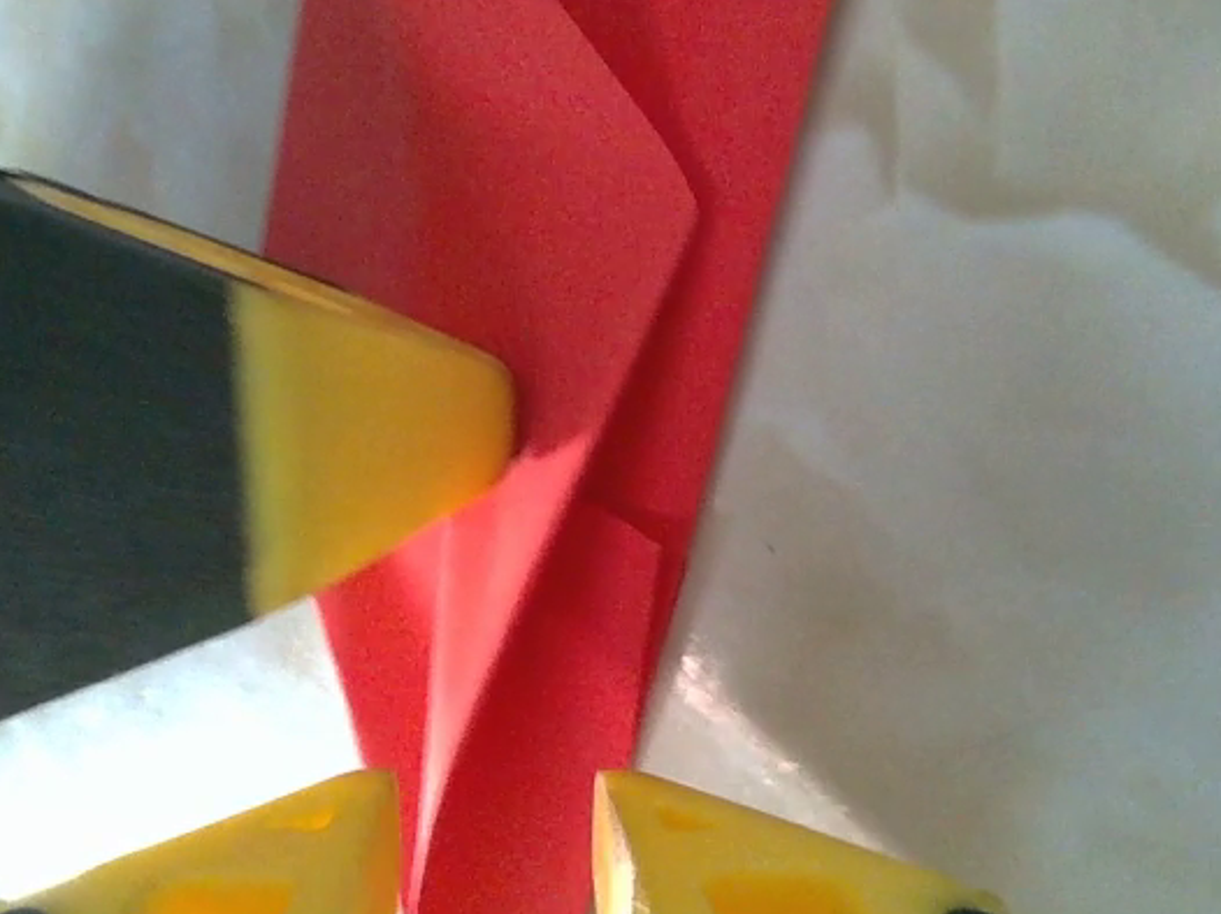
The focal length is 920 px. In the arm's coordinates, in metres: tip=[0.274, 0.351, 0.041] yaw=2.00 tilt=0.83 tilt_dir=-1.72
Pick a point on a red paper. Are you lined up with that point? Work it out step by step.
Red paper: at (525, 84)
Spot straight below the gripper: (660, 742)
Gap right in the picture ≈ -0.019 m
Gap up in the picture ≈ 0.087 m
Picture right, in the arm's axes = (cos(yaw), sin(yaw)) = (cos(2.00), sin(2.00)) = (-0.416, 0.909)
Picture up, in the arm's axes = (-sin(yaw), cos(yaw)) = (-0.909, -0.416)
Move = gap right · picture right + gap up · picture up = -0.019 · (-0.416, 0.909) + 0.087 · (-0.909, -0.416) = (-0.071, -0.053) m
Target = tip + move = (0.274, 0.351) + (-0.071, -0.053) = (0.203, 0.298) m
Length of the move = √((-0.071)² + (-0.053)²) = 0.089 m
Lined up (within 0.02 m)? 0.089 ≥ 0.02, so no
